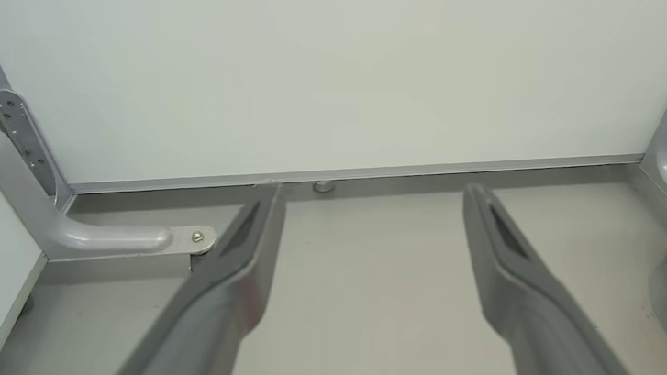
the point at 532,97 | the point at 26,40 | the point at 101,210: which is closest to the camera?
the point at 26,40

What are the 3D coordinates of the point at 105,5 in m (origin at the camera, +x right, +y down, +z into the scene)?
(-0.261, -0.210, 0.519)

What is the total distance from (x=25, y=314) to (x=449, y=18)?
0.684m

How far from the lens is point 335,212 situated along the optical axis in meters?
0.750

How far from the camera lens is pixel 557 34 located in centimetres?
57.9

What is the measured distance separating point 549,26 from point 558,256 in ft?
1.111

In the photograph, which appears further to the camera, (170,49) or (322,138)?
(322,138)

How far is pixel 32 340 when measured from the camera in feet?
1.928

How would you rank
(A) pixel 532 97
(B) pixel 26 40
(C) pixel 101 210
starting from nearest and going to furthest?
1. (B) pixel 26 40
2. (A) pixel 532 97
3. (C) pixel 101 210

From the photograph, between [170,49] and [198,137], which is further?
[198,137]

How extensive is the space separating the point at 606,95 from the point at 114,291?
0.774m

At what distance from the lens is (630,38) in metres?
0.590

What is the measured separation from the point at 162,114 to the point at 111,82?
0.073m

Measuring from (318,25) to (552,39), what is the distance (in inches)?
12.49

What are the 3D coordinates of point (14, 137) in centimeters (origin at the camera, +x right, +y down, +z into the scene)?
(-42.5, -6.8, 61.2)

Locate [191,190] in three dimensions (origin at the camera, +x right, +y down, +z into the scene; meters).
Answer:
(-0.242, 0.003, 0.789)

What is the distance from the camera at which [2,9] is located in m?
0.514

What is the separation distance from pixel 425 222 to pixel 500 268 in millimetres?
662

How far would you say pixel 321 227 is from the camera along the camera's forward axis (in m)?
0.725

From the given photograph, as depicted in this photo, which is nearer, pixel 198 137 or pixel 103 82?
pixel 103 82

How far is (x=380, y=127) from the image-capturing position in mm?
660

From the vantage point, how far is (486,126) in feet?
2.199

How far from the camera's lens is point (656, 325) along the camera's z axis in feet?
1.881
